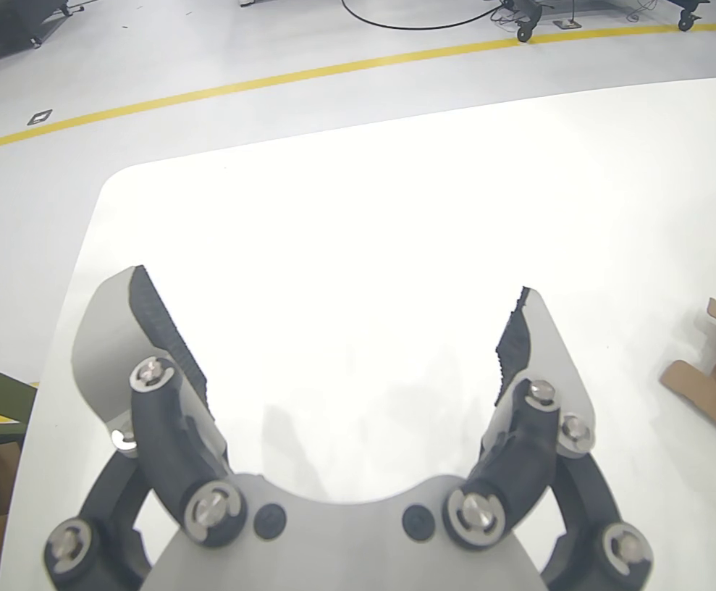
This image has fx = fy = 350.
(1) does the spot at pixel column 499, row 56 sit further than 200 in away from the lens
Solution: No
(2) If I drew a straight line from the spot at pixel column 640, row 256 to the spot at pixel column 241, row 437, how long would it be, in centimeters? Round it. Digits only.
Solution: 30
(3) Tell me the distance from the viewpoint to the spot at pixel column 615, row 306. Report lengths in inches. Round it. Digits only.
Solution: 9
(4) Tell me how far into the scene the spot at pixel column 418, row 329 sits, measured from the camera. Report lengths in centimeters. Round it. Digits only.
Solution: 23
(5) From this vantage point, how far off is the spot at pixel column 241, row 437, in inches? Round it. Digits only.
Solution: 8
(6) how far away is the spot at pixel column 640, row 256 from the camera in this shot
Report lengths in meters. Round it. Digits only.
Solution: 0.25
